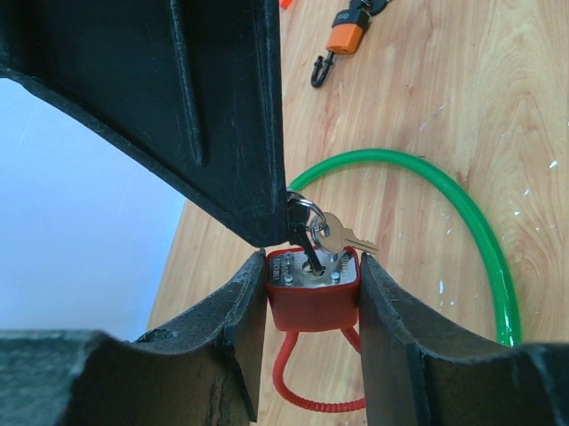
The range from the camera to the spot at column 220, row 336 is 7.5 cm.
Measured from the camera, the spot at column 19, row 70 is 9.1 cm away.
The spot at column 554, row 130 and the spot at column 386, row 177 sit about 12.7 cm from each other.
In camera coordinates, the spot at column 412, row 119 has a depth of 31.5 cm.
